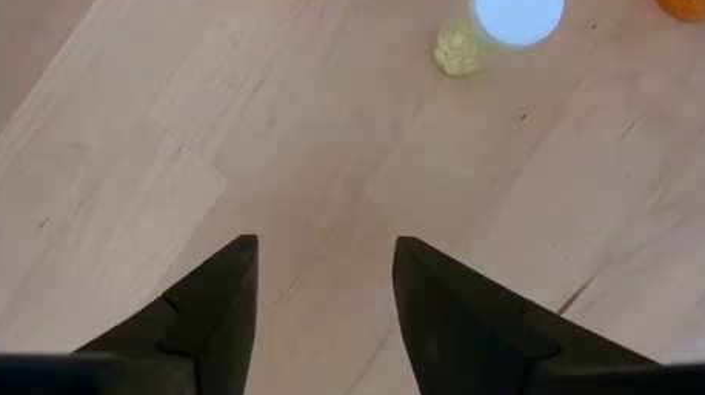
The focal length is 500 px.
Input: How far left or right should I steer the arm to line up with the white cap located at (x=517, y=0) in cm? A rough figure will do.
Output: right: 6
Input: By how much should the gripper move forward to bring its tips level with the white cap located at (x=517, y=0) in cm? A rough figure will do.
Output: 6
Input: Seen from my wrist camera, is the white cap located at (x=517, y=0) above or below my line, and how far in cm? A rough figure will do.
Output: up: 5
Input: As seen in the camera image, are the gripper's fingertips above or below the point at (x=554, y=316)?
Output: above
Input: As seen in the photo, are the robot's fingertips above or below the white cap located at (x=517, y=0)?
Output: below
